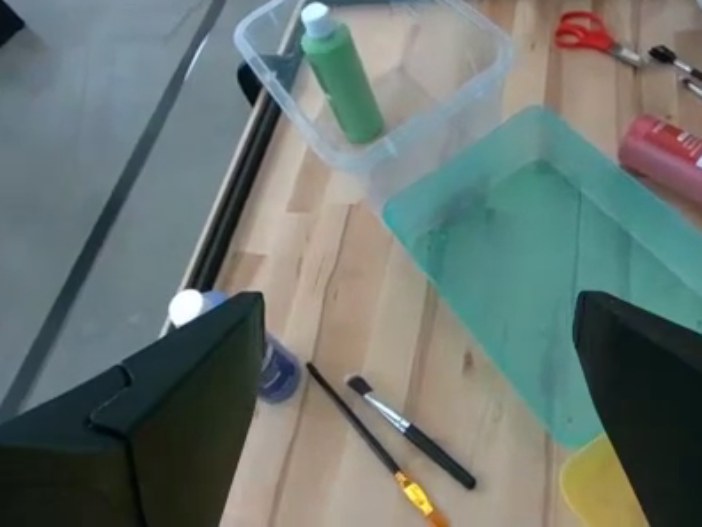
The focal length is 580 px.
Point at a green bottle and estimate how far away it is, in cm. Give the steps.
Location: (327, 39)
Endpoints: (320, 82), (360, 63)
Size in pixels = sqrt((360 - 320)**2 + (82 - 63)**2) = 44 px
Physical size ~ 4.4 cm
Depth = focal length * physical size / size in pixels = 580 * 4.4 / 44 = 58.0 cm
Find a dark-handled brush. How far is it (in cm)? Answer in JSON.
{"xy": [355, 382], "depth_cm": 50.6}
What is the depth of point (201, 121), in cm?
211.0
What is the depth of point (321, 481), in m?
0.47
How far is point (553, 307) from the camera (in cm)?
49.9
